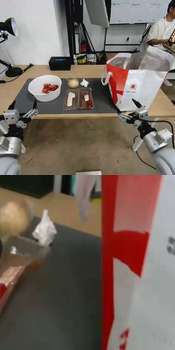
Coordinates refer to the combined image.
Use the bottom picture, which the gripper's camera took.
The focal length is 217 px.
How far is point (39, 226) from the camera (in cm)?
52.7
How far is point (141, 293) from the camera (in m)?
0.206
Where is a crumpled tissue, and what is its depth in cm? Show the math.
Location: (44, 229)
Edges: (37, 224), (56, 233)
Apparent span = sqrt((56 - 37)^2 + (233 - 224)^2) = 21 px
Actual span: about 5.1 cm
Depth = focal length * actual span / apparent span = 217 * 5.1 / 21 = 52.7 cm
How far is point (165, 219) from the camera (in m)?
0.184
